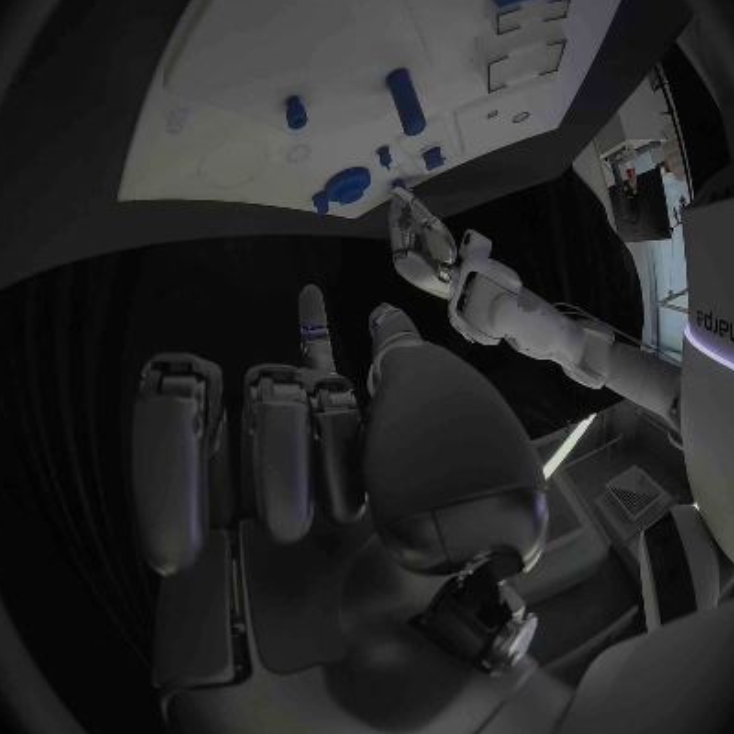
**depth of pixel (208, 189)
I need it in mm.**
~180 millimeters.

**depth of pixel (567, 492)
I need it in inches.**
~73.7 inches.

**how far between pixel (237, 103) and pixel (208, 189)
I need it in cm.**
~11.3 centimeters.

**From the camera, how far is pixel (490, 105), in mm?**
~175 millimeters.

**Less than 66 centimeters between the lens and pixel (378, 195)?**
Yep.

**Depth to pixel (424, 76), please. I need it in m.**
~0.130 meters.

